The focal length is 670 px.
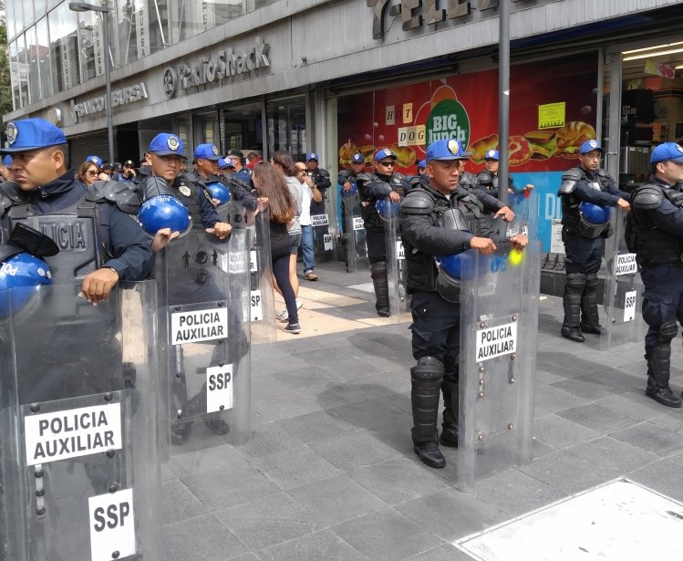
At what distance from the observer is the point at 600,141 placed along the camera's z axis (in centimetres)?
915

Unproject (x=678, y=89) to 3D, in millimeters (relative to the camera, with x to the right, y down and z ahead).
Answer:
(5011, -2831, 10008)

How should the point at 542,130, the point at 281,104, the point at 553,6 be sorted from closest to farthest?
the point at 553,6, the point at 542,130, the point at 281,104

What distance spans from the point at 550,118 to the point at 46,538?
8.98 metres

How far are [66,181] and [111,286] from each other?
764 millimetres

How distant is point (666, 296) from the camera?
17.4 feet

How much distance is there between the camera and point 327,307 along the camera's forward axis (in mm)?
9258

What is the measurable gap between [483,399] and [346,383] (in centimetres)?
207

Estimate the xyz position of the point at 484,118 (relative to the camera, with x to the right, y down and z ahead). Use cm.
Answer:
(232, -263, 1093)

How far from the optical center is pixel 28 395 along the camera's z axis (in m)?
2.53

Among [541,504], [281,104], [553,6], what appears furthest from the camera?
[281,104]

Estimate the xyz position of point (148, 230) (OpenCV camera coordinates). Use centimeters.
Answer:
(-114, -30, 398)

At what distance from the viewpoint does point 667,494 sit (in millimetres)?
3828

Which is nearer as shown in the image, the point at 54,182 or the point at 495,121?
the point at 54,182

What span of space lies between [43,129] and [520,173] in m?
8.49

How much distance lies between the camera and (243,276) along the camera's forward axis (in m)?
4.62

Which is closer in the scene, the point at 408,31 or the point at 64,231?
the point at 64,231

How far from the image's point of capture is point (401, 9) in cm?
1072

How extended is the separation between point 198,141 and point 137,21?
488cm

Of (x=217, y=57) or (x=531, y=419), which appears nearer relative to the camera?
(x=531, y=419)

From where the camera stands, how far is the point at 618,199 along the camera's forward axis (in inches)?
257

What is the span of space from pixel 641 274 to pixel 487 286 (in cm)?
238

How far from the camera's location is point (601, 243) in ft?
24.0
